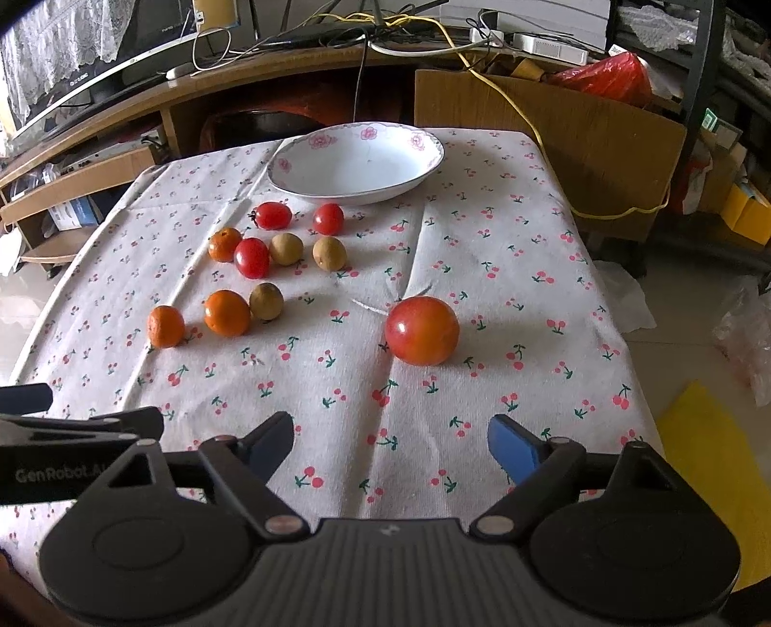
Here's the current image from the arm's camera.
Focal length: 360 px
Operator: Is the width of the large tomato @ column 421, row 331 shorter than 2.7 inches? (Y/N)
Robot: Y.
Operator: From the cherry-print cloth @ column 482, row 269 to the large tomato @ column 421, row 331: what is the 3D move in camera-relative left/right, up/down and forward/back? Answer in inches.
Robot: Left by 2.1 inches; down by 1.9 inches; back by 2.8 inches.
